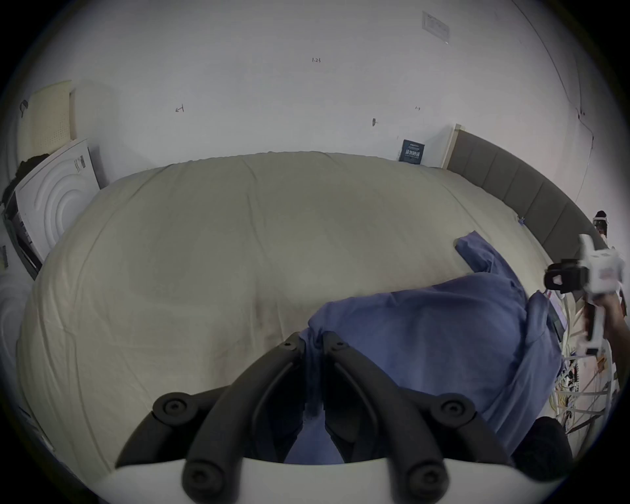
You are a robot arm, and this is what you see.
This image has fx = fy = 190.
- Camera-to-pixel column 450, row 242 range?
- Approximately 35.0 centimetres.
- Find the depth of pixel column 445, row 359.
- About 15.0 centimetres from the camera.
- Tell me the distance between the camera and pixel column 318, row 124.
- I'd say 76.9 centimetres.
- what is distance of pixel column 220, row 288 to the camera
- It's about 22.4 centimetres away.
- Pixel column 281, row 375 nearer to the lens than pixel column 224, row 240?
- yes
- Say how far pixel column 281, row 375 is from pixel column 224, row 240.
- Approximately 27.5 centimetres.
- Report the depth value at pixel column 365, row 167.
- 66.8 centimetres or so.
